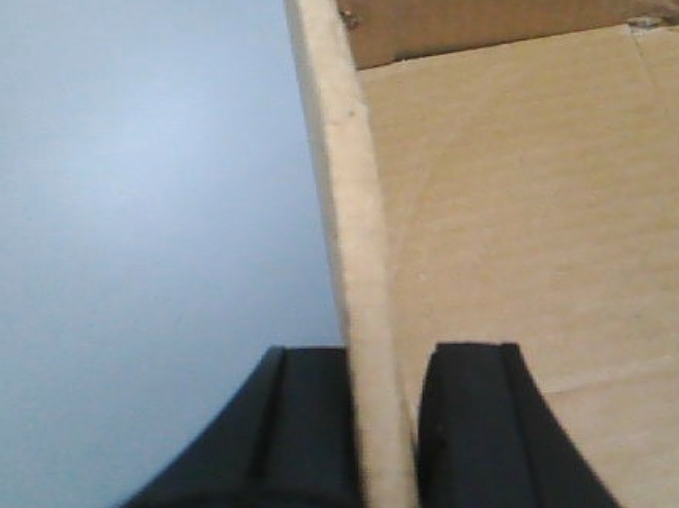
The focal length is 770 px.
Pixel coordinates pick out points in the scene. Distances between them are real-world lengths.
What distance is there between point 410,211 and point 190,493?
0.747 ft

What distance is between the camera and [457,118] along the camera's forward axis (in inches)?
12.55

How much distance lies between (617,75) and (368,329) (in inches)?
11.04

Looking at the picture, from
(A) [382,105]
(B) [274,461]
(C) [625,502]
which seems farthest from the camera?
(A) [382,105]

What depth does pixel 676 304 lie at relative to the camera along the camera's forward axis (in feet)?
0.96

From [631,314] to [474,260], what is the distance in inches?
2.45

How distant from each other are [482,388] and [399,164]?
21.8 cm

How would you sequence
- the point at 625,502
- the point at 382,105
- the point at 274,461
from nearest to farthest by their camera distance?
the point at 274,461, the point at 625,502, the point at 382,105

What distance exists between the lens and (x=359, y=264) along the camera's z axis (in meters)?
0.09

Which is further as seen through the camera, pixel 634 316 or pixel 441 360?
pixel 634 316

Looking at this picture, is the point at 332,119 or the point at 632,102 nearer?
the point at 332,119

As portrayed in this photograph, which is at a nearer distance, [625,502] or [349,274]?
[349,274]

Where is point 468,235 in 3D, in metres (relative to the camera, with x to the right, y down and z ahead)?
(0.051, -0.007, 0.302)

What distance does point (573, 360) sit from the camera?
28.0 centimetres

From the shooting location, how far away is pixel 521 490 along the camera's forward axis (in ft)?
0.25

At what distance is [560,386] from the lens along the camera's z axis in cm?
27.0

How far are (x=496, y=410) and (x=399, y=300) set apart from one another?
0.588ft

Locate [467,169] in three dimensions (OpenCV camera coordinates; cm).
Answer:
(5.2, -3.4, 31.3)

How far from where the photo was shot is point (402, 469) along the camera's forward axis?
0.09 meters

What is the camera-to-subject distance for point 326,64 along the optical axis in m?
0.10

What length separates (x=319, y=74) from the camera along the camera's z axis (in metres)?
0.10

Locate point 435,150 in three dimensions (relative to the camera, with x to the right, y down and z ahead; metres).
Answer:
(0.039, -0.042, 0.313)

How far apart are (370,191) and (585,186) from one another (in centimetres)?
24.2
